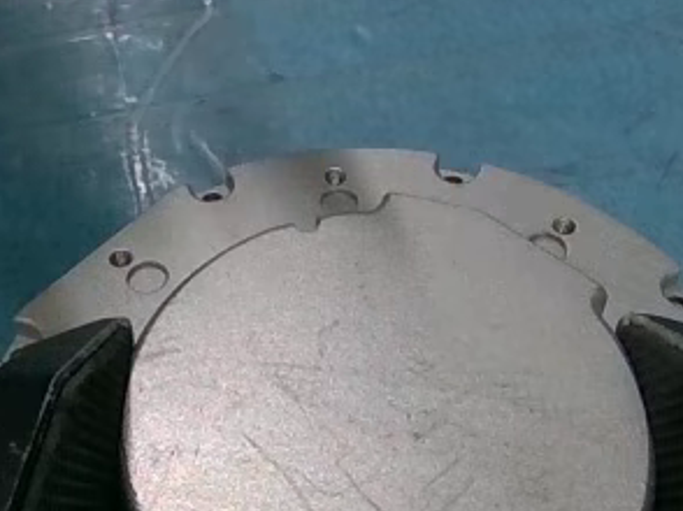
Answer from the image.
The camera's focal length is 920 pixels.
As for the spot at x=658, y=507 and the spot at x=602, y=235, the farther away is the spot at x=602, y=235.
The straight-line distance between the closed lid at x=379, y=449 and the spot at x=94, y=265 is 1.7 inches.
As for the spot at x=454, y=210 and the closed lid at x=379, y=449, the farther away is the spot at x=454, y=210.
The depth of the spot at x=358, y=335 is 3.8 inches.
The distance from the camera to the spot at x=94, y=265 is 4.2 inches.
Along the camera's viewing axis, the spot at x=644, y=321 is 3.9 inches out.
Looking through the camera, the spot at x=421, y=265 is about 4.1 inches away.
